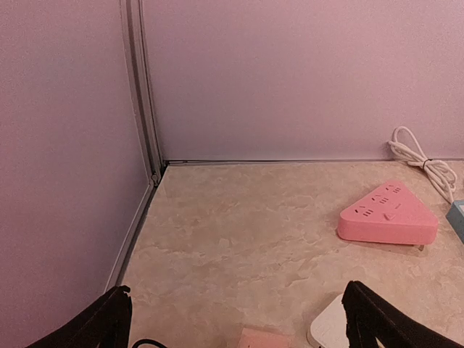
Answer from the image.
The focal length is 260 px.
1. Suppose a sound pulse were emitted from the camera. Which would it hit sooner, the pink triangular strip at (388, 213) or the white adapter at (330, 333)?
the white adapter
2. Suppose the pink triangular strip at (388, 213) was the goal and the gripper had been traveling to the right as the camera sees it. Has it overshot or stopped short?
stopped short
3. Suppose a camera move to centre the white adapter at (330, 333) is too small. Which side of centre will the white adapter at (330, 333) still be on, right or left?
right
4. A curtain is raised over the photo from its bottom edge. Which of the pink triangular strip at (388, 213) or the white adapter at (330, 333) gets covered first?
the white adapter
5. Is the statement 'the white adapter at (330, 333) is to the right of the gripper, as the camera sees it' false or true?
true
